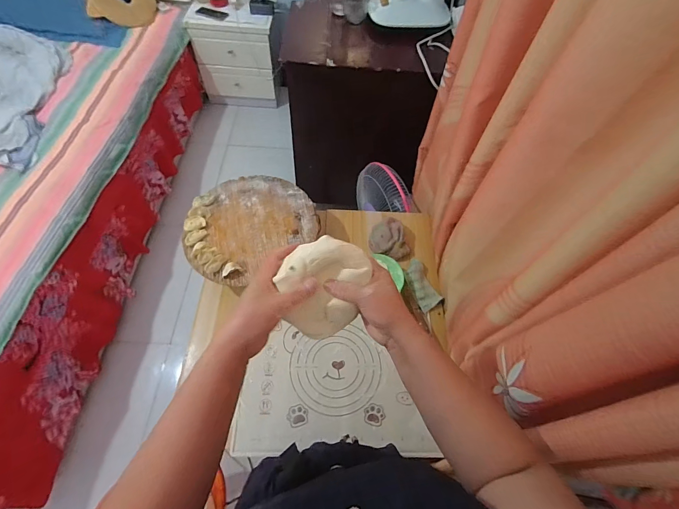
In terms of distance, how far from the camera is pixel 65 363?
43.60 inches

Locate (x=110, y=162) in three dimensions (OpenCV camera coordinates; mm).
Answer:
(-890, -358, 1263)

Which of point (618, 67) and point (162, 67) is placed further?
point (162, 67)

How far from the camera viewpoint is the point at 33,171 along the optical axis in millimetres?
1150

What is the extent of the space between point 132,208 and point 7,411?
802 millimetres

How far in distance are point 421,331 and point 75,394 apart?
4.419ft

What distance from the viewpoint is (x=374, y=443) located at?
765 mm

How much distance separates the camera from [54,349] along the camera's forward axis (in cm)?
106.3

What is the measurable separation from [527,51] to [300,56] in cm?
72.4

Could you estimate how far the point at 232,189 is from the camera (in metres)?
0.971

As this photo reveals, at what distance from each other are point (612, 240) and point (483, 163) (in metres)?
0.338

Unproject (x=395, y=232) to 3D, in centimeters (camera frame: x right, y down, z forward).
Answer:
(17.4, -6.7, 101.3)

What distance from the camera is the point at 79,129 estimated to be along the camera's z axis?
4.185 feet

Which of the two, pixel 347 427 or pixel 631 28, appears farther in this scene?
pixel 347 427

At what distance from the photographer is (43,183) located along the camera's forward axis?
1129 mm

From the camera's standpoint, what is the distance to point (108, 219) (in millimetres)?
1269

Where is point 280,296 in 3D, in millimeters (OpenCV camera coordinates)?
(-66, 48, 365)

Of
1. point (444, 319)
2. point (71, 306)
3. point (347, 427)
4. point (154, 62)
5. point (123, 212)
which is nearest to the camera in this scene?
point (347, 427)

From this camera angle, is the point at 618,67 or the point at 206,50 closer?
the point at 618,67

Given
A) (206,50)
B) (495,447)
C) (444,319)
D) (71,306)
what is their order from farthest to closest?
(206,50)
(71,306)
(444,319)
(495,447)

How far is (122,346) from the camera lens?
1.329 m

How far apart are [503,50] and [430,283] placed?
60.7 centimetres

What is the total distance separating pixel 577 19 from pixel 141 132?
5.317ft
